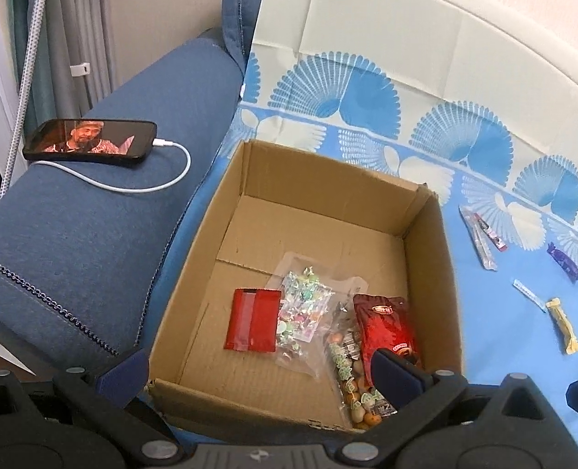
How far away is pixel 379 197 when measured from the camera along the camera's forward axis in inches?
18.98

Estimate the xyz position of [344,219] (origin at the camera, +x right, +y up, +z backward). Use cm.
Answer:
(8.5, 2.4, -52.2)

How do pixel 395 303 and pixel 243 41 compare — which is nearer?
pixel 395 303

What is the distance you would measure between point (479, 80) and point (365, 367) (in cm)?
63.9

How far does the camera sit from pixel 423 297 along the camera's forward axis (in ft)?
1.34

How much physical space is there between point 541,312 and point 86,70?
1096mm

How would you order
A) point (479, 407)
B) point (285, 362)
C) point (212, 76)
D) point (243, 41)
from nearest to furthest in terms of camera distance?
point (479, 407) < point (285, 362) < point (212, 76) < point (243, 41)

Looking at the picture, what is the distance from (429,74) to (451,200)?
0.27m

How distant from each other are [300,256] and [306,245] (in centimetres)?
2.8

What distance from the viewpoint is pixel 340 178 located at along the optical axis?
0.47 meters

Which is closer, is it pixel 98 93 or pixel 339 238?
pixel 339 238

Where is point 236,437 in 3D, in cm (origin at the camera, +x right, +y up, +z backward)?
(-4.8, -19.4, -28.4)

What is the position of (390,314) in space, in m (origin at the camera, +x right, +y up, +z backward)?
(0.123, -0.093, -0.389)

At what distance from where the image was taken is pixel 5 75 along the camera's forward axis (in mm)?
645

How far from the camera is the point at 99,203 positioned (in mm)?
307

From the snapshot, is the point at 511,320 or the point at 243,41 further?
the point at 243,41

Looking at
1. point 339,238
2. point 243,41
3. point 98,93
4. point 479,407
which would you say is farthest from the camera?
point 98,93

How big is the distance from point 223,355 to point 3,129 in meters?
0.99

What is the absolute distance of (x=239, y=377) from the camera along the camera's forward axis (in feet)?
1.10

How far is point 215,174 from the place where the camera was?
560 millimetres

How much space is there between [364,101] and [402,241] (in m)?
0.32

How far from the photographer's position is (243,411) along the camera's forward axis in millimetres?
230

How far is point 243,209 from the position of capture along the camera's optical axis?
499 mm
